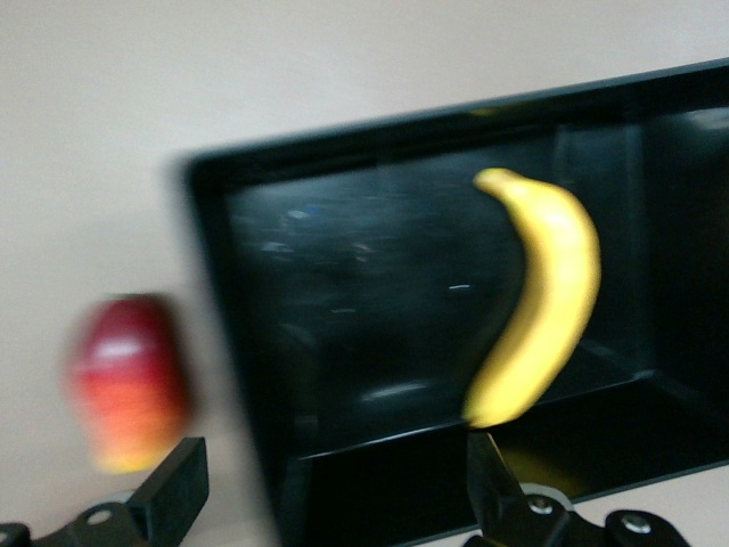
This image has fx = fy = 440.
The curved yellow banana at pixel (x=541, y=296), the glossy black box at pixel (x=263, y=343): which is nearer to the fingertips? the glossy black box
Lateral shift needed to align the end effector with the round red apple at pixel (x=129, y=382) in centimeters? left 13.4 cm
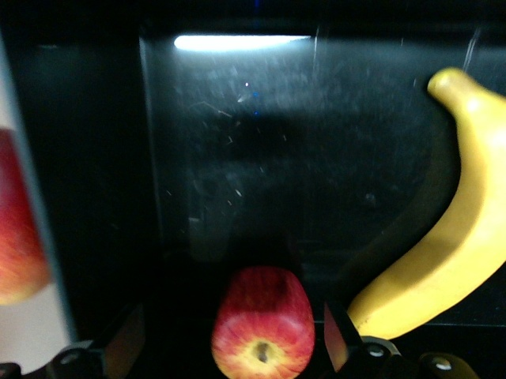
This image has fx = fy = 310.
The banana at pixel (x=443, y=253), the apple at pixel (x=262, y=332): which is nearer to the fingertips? the apple
